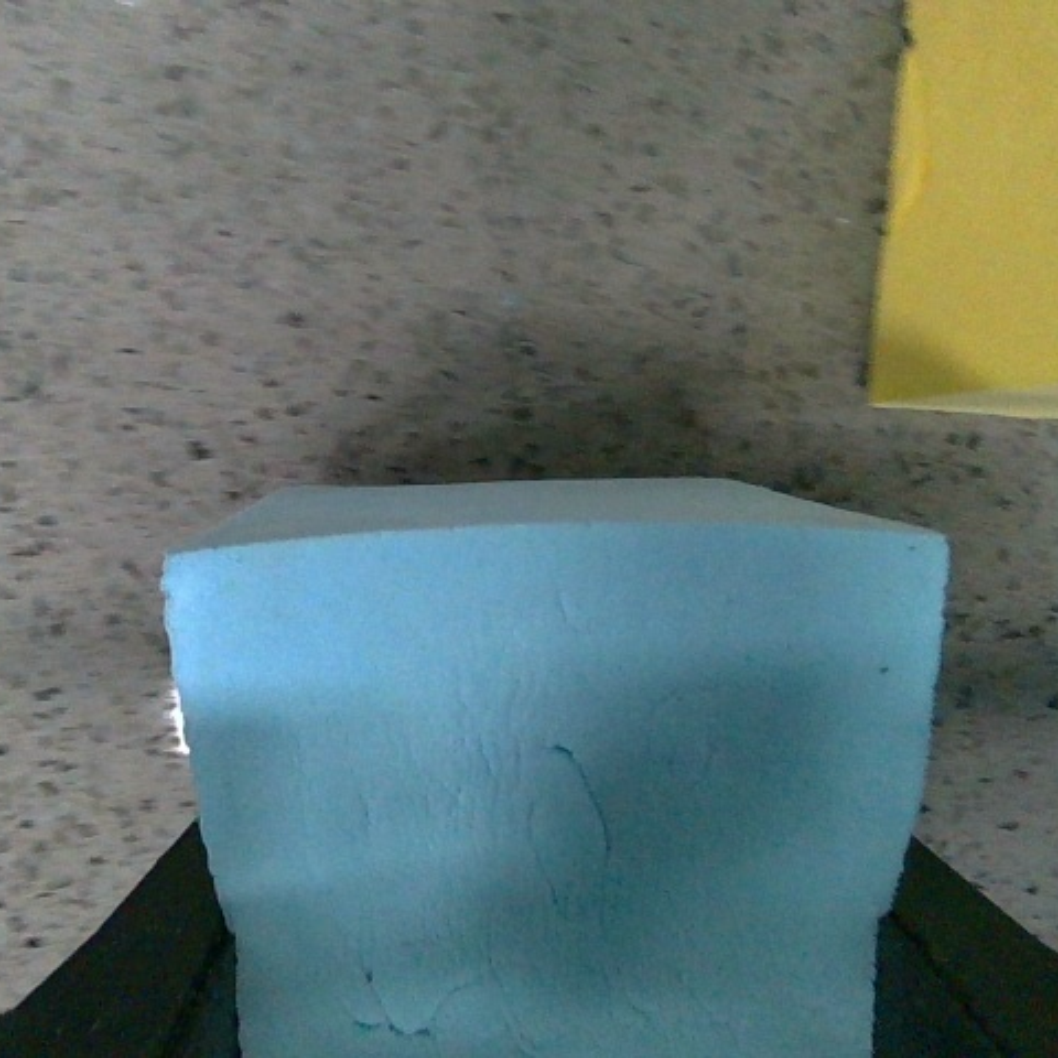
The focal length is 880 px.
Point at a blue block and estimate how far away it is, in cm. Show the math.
Position in the image: (558, 754)
Opposite edges: (195, 769), (922, 769)
Size in pixels = 922 - 195 = 727 px
Real size ~ 5.7 cm
Depth = focal length * real size / size in pixels = 880 * 5.7 / 727 = 6.9 cm
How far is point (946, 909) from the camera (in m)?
0.07
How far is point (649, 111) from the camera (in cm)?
11.8
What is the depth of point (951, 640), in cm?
12.2
